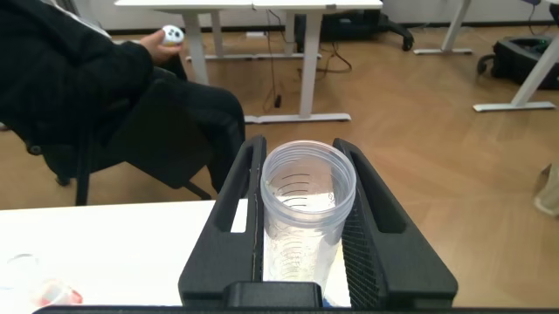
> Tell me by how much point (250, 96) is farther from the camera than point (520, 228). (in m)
about 0.79 meters
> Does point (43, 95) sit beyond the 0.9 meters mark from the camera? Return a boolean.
false
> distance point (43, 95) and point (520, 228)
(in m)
about 1.75 meters
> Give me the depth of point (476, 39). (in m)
about 2.80 meters
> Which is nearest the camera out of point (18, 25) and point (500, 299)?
point (18, 25)
